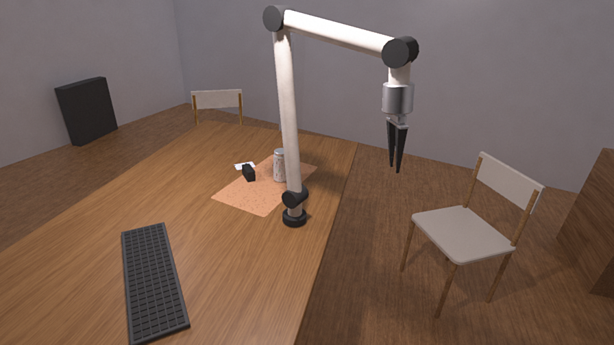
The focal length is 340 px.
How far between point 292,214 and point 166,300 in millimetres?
466

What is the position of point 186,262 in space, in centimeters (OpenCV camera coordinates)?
(-35.6, 26.6, 99.8)

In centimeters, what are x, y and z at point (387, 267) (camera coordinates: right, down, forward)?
(55.2, 65.1, 232.2)

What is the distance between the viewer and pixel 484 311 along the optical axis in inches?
80.35

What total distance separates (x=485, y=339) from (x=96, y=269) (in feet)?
6.372

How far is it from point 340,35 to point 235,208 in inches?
28.31

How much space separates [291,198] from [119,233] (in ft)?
1.862

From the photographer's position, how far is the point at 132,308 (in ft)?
2.743

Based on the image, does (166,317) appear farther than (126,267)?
No

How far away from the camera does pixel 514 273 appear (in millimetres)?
2328

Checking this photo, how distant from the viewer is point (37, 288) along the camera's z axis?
891 millimetres

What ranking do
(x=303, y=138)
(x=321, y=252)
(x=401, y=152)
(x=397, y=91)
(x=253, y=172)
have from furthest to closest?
(x=303, y=138)
(x=253, y=172)
(x=321, y=252)
(x=401, y=152)
(x=397, y=91)

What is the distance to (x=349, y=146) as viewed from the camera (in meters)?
1.769

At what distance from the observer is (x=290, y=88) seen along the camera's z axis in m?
0.974

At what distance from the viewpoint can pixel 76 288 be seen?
89.7 centimetres

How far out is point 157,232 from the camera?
1.087 metres

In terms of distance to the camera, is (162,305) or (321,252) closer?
(162,305)
